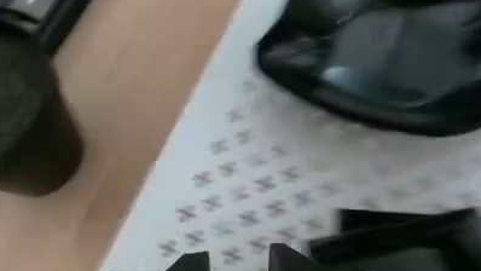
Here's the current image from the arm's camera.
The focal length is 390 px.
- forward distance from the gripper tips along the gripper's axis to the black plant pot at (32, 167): 0.16 m
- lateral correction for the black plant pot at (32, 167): left
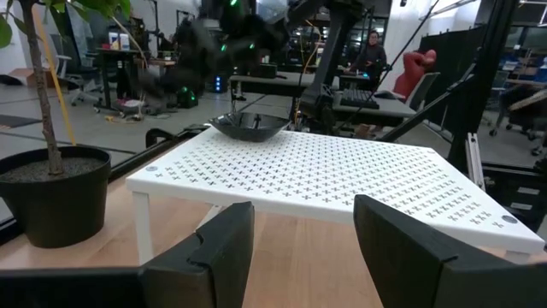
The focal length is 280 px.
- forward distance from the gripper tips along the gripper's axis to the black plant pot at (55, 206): 0.18 m
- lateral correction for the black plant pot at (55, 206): left
